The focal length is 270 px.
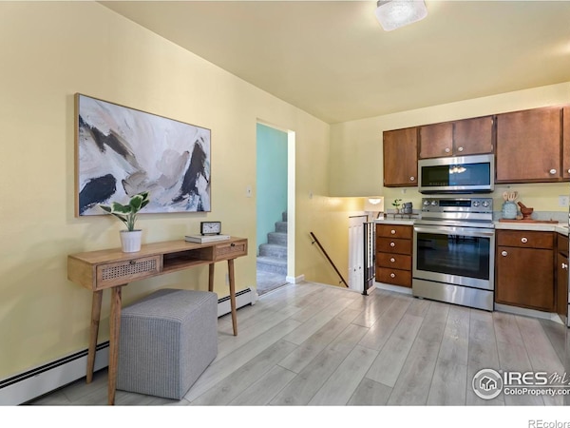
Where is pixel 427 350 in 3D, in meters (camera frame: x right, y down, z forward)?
(1.11, 1.06, 2.08)

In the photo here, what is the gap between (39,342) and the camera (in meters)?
1.57

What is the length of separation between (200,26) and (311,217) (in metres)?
2.76

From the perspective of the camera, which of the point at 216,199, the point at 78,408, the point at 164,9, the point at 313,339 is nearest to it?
the point at 78,408

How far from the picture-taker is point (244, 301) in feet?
9.67

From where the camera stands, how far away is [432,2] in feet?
5.71

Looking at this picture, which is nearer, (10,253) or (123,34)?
(10,253)

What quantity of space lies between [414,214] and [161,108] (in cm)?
330

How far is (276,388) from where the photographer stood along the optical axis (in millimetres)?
1639

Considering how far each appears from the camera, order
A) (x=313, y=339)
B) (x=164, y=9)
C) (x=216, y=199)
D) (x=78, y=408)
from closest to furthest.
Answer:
(x=78, y=408) → (x=164, y=9) → (x=313, y=339) → (x=216, y=199)

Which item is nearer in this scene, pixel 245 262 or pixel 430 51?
pixel 430 51

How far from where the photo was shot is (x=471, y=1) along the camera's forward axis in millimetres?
1725

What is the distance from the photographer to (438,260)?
124 inches

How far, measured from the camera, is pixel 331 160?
4.57 meters

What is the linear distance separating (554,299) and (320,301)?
224cm

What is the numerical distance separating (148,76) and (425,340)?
3084mm

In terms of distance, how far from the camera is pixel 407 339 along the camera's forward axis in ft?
7.42

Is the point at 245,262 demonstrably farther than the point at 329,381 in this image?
Yes

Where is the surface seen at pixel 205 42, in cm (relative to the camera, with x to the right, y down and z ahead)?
(-66, -142, 221)

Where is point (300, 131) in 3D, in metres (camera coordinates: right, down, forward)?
(0.22, -1.19, 3.87)

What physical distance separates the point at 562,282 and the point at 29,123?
13.8 feet

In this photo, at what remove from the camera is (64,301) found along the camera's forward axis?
65.7 inches

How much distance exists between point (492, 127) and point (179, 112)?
11.2 ft
